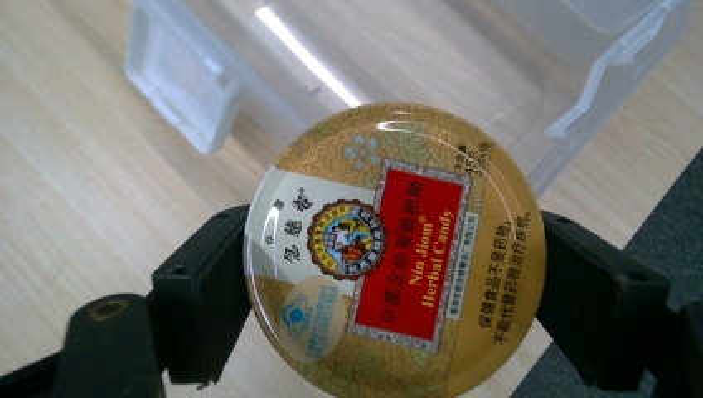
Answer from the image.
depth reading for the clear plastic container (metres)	0.28
